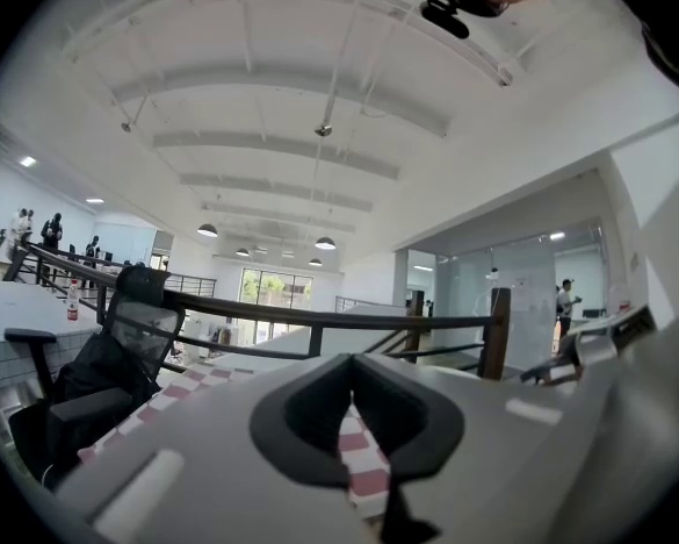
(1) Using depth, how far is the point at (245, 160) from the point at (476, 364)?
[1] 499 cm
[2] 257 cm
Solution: [1] 499 cm
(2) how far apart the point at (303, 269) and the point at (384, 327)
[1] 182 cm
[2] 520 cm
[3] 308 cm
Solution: [2] 520 cm
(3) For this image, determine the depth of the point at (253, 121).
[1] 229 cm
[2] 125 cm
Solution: [1] 229 cm
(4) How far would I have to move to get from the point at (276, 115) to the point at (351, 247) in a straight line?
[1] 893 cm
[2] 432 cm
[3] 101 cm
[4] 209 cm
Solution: [2] 432 cm
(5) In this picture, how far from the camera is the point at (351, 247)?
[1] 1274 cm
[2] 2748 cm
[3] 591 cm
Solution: [3] 591 cm
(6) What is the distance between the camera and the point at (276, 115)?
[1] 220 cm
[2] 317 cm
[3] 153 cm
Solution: [1] 220 cm
